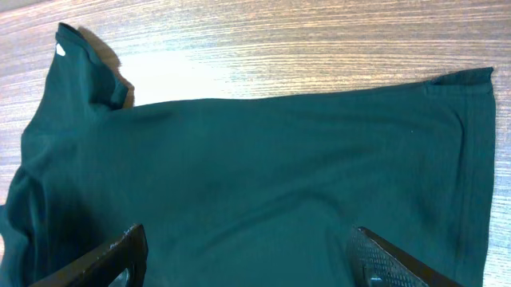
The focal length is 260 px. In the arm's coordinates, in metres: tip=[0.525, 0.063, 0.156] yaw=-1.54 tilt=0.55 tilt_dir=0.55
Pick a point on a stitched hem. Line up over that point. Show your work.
Stitched hem: pixel (475, 160)
Spot straight below the gripper: (302, 185)
Offset right in the picture ~ 0.138 m
Offset up in the picture ~ 0.026 m
Picture right, in the arm's axes = (cos(yaw), sin(yaw)) = (cos(-1.54), sin(-1.54)) = (0.031, -1.000)
Picture up, in the arm's axes = (-sin(yaw), cos(yaw)) = (1.000, 0.031)
Move = offset right * picture right + offset up * picture up = 0.138 * (0.031, -1.000) + 0.026 * (1.000, 0.031) = (0.030, -0.137) m
New position = tip + move = (0.525, 0.063) + (0.030, -0.137) = (0.555, -0.074) m
Distance to move = sqrt(0.030**2 + (-0.137)**2) = 0.140 m
Lined up already (within 0.02 m)? 0.140 >= 0.02, so no
